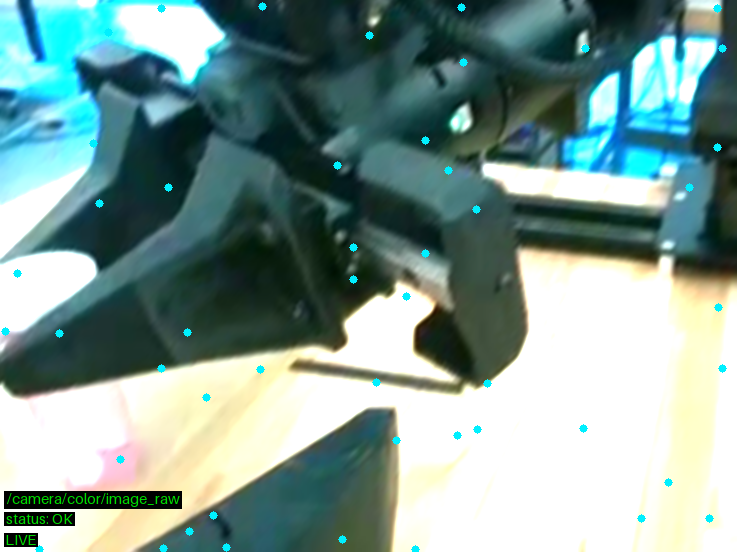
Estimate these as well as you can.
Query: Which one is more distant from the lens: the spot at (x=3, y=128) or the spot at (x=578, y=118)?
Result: spot at (x=3, y=128)
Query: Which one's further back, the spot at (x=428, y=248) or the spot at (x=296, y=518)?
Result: spot at (x=428, y=248)
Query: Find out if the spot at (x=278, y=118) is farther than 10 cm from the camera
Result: Yes
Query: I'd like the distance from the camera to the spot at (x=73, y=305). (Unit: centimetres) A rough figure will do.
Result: 20
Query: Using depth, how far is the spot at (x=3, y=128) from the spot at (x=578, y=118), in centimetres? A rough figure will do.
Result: 371
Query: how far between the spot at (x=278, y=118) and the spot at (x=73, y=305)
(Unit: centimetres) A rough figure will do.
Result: 7
